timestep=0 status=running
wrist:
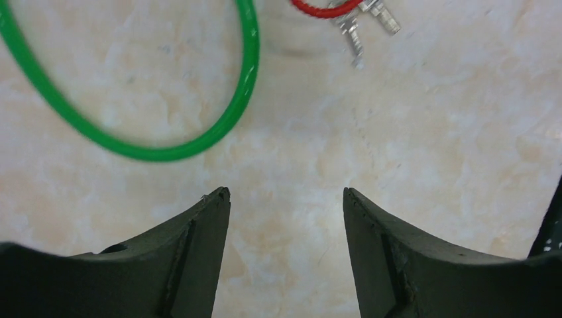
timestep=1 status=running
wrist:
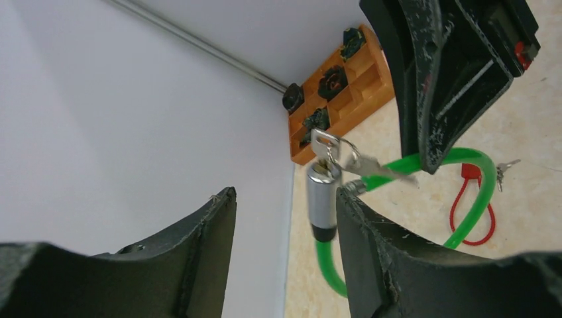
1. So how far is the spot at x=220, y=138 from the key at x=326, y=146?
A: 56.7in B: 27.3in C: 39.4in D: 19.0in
B
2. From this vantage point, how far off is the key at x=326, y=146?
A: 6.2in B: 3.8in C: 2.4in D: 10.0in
A
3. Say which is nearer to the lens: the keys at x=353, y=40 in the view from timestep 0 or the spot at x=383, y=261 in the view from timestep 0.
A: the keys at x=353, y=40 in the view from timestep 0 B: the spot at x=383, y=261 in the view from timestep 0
B
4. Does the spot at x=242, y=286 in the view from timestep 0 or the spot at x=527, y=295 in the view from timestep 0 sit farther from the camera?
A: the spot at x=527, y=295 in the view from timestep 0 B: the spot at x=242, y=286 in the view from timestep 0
B
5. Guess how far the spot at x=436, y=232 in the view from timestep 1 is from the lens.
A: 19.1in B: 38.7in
A
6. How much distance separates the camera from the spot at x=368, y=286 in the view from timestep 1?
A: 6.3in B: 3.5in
B
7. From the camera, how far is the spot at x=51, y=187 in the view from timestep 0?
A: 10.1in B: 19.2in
A
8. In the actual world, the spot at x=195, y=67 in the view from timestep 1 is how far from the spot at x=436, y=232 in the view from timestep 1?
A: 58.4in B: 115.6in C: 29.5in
C
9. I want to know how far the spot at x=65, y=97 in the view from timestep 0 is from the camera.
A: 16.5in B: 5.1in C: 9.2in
C
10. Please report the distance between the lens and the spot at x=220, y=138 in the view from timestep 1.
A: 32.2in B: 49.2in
A
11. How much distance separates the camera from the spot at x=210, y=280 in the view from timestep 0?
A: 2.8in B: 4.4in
B
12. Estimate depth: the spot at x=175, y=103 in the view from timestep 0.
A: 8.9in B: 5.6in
A
